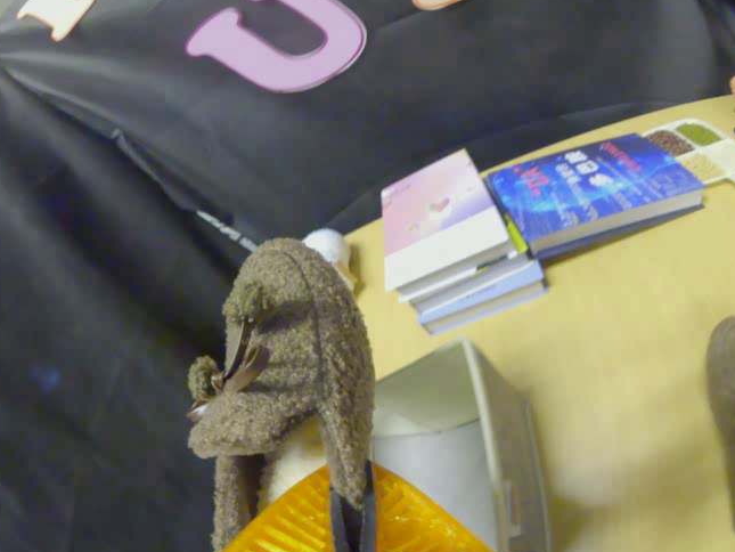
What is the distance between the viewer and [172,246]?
75.3 cm

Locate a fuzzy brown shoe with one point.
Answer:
(291, 358)

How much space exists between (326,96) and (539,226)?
0.531 m

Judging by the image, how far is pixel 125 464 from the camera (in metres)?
0.476

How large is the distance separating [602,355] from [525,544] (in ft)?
0.786

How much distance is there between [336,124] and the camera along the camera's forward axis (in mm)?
734

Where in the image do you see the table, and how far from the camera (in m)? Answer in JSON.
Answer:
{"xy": [644, 302], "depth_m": 0.324}

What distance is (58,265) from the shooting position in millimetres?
525

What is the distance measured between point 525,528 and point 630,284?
32.0cm

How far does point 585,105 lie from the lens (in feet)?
1.998

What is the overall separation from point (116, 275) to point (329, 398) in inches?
27.42

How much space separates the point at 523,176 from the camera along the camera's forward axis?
1.595ft

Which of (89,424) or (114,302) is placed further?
(114,302)

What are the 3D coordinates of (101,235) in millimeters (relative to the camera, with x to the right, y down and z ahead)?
(-537, -118, 626)

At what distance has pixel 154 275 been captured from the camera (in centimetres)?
69.7

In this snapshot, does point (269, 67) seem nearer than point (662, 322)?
No

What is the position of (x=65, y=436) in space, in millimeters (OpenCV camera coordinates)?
(-511, 284, 418)

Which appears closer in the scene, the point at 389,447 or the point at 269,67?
the point at 389,447

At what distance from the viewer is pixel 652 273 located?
0.338 m
